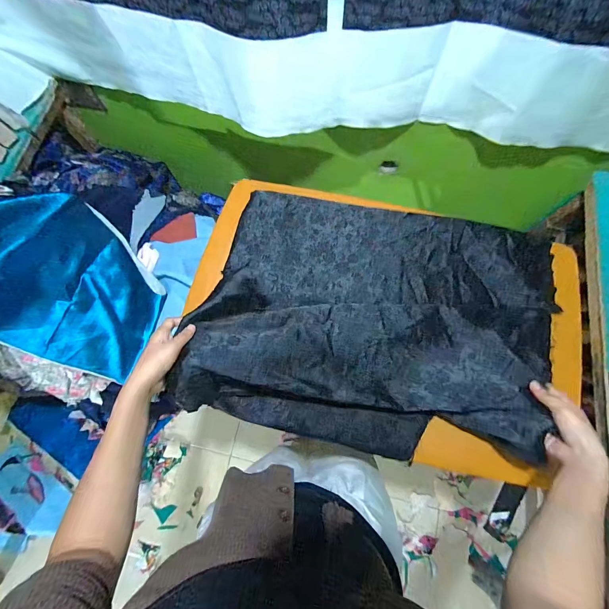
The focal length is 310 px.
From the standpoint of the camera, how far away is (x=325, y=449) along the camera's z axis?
0.95 meters

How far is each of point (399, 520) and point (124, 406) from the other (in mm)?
1111

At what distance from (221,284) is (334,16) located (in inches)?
24.57

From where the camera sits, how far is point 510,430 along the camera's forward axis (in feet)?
1.49

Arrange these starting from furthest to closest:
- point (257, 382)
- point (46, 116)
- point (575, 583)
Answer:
point (46, 116) → point (257, 382) → point (575, 583)

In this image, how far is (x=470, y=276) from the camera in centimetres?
61.1

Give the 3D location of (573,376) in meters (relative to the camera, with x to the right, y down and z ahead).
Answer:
(0.494, 0.132, 0.562)

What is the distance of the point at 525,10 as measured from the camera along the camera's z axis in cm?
54.1

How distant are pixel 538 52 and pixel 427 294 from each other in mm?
544

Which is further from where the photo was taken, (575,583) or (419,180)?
(419,180)

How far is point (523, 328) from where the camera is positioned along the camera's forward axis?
0.56m

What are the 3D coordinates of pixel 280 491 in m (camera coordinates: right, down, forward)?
(-0.028, 0.212, 0.347)

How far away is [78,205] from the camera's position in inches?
31.09

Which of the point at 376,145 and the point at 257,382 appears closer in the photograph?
the point at 257,382

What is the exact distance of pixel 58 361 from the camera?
807 millimetres

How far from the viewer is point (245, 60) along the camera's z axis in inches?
27.39

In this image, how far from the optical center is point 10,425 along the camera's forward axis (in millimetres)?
1168

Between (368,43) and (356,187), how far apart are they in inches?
17.43

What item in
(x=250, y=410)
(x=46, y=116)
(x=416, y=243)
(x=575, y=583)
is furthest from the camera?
(x=46, y=116)

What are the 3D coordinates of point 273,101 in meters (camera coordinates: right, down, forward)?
(-0.077, -0.507, 0.762)

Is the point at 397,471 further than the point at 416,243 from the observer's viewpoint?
Yes

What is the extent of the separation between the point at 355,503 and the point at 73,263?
0.84 meters

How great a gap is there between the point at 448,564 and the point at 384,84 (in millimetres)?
1459
